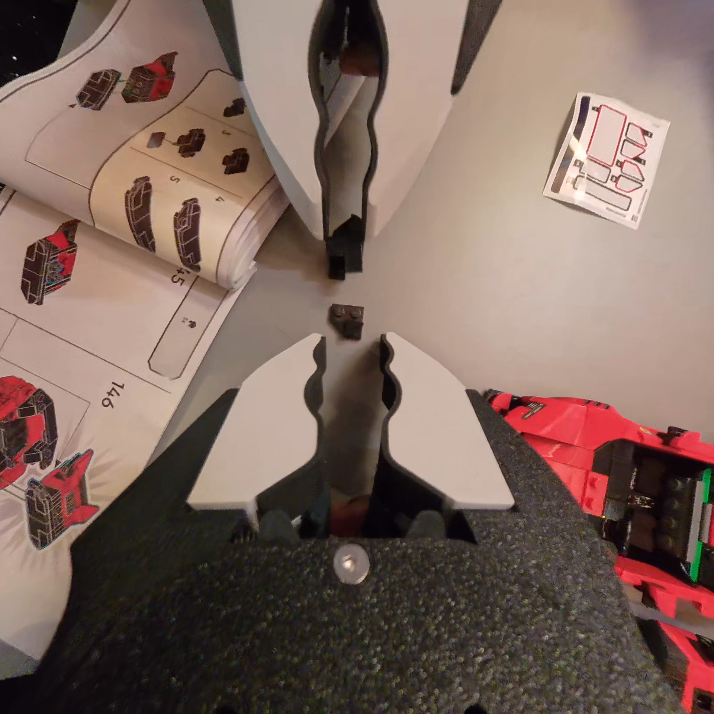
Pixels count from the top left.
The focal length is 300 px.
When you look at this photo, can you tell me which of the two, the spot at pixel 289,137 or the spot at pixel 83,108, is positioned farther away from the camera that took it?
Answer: the spot at pixel 83,108
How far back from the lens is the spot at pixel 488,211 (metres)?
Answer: 0.156 m
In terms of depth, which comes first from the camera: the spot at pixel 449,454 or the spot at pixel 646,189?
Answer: the spot at pixel 449,454
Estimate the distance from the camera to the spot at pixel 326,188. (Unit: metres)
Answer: 0.114 m
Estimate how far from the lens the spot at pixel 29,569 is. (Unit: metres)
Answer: 0.132 m
